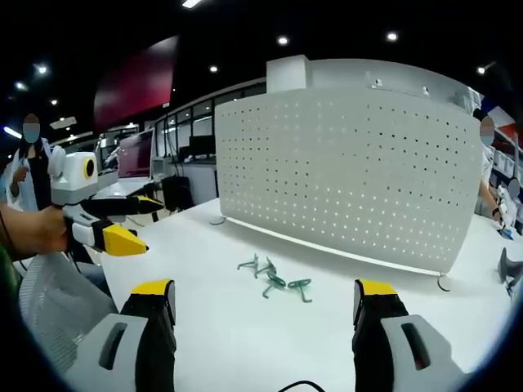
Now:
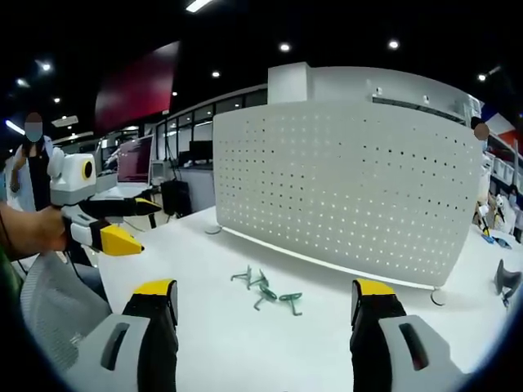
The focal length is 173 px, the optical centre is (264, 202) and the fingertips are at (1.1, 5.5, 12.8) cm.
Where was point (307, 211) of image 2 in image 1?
[313, 197]
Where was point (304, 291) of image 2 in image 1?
[312, 277]
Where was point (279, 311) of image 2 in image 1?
[288, 298]
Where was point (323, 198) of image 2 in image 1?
[328, 183]
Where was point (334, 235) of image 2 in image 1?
[341, 221]
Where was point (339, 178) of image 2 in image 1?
[344, 163]
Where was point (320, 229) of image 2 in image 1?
[326, 214]
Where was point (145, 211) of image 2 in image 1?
[148, 209]
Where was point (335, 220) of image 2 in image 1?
[341, 206]
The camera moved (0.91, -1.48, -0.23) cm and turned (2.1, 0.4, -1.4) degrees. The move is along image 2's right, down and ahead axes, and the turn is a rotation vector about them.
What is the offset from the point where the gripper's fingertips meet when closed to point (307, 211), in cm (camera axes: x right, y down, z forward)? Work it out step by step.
Match in image 1: (313, 197)
Lens distortion: small
With the camera's turn undone = (313, 197) rotated by (-2.1, -0.4, 1.4) degrees = (312, 205)
Disparity in y = 205 - 211 = -6 px, too small to triangulate
Depth by eye ≈ 37.8 cm
Right of the camera ≈ 9.7 cm
Down from the camera ≈ 2.0 cm
From the fingertips = (right, down, depth) - fingertips = (9.7, 2.0, 37.8) - (1.1, 5.5, 12.8) = (8.6, -3.5, 25.0) cm
Between the fingers? no
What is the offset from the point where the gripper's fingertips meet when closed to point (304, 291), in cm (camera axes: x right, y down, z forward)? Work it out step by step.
Match in image 1: (312, 277)
Lens distortion: too large to triangulate
Depth by eye ≈ 30.7 cm
Right of the camera ≈ 8.0 cm
Down from the camera ≈ 17.9 cm
From the fingertips = (right, down, depth) - fingertips = (8.0, 17.9, 30.7) - (1.1, 5.5, 12.8) = (6.9, 12.4, 17.9) cm
Between the fingers? no
